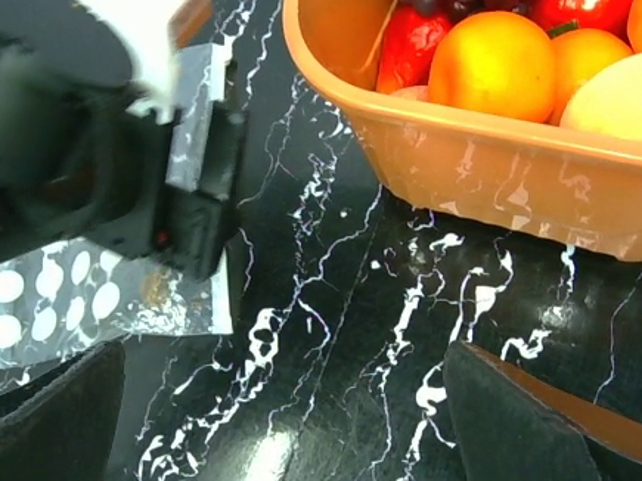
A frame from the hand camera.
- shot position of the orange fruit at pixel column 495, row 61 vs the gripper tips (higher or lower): Higher
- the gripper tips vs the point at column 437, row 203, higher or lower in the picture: Lower
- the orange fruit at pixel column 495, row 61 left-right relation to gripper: Right
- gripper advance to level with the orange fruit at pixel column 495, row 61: 19.0 centimetres
